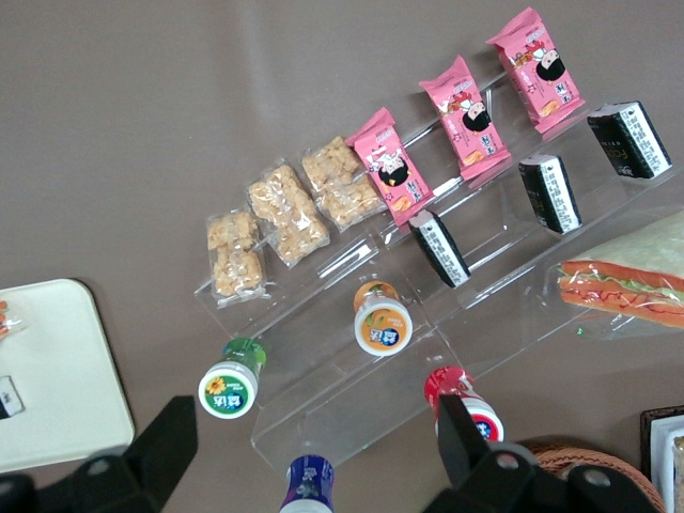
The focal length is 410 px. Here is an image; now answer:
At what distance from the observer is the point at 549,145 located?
51.4 centimetres

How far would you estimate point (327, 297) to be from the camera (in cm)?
56.2

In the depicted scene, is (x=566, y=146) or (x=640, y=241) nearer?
(x=640, y=241)

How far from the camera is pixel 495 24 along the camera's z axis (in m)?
0.493

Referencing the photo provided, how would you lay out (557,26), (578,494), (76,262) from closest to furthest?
(578,494) → (557,26) → (76,262)

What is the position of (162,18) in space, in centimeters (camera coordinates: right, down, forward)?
(-22.3, -29.0, 49.5)

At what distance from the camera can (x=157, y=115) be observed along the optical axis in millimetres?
517

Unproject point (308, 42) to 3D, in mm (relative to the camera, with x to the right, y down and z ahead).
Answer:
(-47, -262, 499)

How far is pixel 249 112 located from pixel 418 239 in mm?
271

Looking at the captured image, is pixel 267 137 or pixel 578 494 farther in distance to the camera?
pixel 267 137

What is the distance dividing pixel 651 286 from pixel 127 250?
1.966 ft

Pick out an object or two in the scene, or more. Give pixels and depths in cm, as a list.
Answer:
- green gum [231,387]: 40.2 cm

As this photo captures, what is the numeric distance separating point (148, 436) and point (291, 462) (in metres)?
0.382

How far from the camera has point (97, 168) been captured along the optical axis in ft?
1.742

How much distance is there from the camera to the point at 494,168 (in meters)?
0.479

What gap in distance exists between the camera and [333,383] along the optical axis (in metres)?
0.507

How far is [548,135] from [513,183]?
0.069m

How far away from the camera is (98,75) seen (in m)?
0.508
